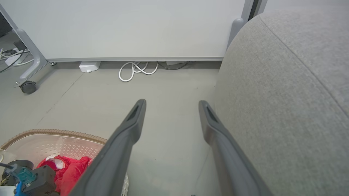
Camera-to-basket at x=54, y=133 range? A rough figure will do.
Somewhere near 296 mm.
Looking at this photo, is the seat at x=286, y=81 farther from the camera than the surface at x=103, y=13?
No.
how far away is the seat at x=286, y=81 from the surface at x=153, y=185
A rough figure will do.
About 371 mm, straight-line.
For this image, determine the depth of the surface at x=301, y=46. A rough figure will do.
Somewhere near 138 mm.
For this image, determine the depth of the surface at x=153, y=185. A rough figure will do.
Its depth is about 349 mm.
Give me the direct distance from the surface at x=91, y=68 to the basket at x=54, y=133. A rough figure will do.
The distance is about 508 mm.
